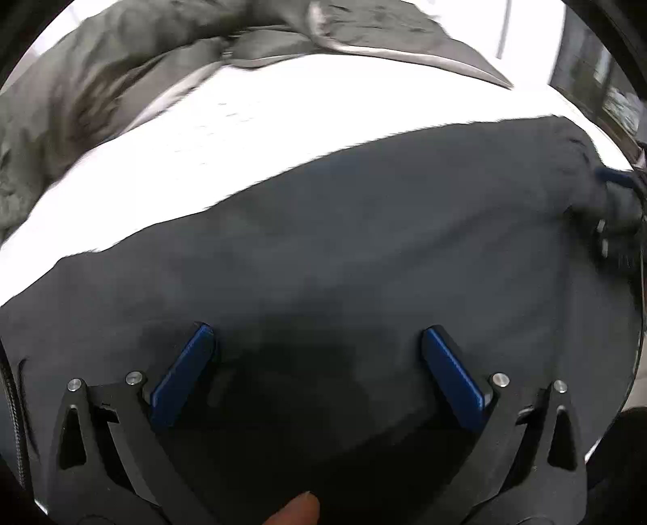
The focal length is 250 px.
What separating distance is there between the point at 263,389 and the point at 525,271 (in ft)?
0.565

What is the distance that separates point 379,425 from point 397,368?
30 millimetres

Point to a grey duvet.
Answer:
(101,81)

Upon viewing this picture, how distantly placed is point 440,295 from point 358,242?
55mm

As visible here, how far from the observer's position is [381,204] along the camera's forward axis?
15.3 cm

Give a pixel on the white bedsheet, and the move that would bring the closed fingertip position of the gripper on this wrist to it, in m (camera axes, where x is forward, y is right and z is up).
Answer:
(283, 133), offset (0.089, -0.032, 0.155)

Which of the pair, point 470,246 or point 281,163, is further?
point 281,163

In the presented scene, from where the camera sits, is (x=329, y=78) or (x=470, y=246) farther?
(x=329, y=78)

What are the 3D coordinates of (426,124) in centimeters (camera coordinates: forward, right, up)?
(22.6, 11.8, 14.5)

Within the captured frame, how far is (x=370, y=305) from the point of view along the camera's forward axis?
0.123 m

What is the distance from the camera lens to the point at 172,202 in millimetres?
179

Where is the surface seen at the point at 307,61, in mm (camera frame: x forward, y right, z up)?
(369, -20, 374)

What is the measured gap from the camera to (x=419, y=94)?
27.5cm

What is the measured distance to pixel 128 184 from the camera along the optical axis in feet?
0.676

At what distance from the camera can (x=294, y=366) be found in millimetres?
110

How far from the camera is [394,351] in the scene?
0.365ft

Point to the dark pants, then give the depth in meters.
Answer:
(344, 250), 0.137 meters

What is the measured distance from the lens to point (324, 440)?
90 mm

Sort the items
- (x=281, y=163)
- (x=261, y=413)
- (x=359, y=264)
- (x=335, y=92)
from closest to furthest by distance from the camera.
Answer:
(x=261, y=413)
(x=359, y=264)
(x=281, y=163)
(x=335, y=92)

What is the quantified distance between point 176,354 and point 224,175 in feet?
0.505
